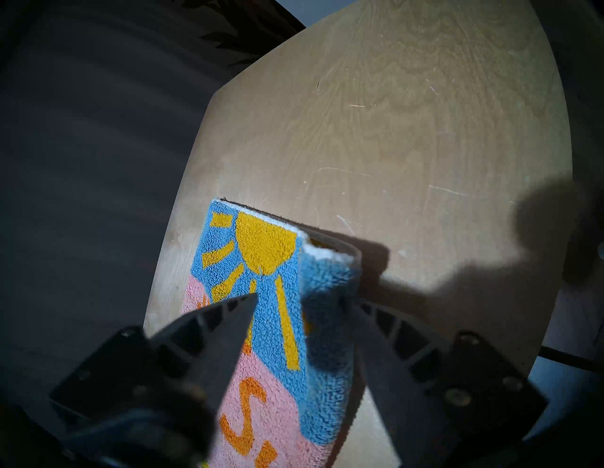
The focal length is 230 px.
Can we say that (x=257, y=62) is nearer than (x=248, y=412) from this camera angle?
No

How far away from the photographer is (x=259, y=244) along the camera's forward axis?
0.669ft

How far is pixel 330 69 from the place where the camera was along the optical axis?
210 mm

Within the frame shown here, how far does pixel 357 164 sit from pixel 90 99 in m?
1.050

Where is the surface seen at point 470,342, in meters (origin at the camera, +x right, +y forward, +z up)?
(0.052, 0.061, -0.033)

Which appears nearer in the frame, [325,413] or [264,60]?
[325,413]

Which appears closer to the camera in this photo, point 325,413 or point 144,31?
point 325,413

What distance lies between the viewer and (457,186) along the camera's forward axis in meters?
0.110

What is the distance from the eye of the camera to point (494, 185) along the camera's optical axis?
97 mm

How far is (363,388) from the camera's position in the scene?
0.385 feet

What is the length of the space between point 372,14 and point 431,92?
137 millimetres

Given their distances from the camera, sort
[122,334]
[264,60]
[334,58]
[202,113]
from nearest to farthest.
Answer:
1. [122,334]
2. [334,58]
3. [264,60]
4. [202,113]

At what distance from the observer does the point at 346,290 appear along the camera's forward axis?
0.113 metres

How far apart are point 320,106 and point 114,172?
0.936 m

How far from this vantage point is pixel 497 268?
90 millimetres

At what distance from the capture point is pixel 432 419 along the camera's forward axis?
0.044 m

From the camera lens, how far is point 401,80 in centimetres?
14.8

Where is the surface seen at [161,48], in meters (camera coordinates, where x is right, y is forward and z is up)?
(-0.553, 0.770, 0.745)

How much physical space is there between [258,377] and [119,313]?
1.076 metres

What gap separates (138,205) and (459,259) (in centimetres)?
106.6

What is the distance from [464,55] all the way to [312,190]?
0.141 metres

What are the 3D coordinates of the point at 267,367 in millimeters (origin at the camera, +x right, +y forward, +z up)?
(-23, 163, -101)

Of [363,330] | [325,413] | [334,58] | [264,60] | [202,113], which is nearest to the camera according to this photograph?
[363,330]
